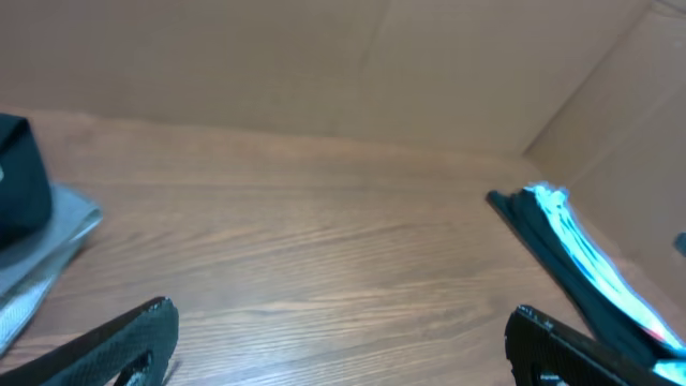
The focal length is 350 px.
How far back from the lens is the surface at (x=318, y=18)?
Roughly 562 mm.
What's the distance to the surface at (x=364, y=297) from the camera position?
Maybe 488 mm.
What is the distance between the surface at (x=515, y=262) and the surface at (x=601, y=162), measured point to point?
Best guess: 466 mm.
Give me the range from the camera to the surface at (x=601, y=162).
That's 904 mm.
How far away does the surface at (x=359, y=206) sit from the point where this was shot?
Depth: 627 mm.
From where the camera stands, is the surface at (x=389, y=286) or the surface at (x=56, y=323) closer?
Looks like the surface at (x=56, y=323).
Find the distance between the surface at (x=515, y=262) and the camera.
673 mm, roughly.
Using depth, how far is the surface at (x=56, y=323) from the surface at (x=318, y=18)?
Roughly 525 mm.
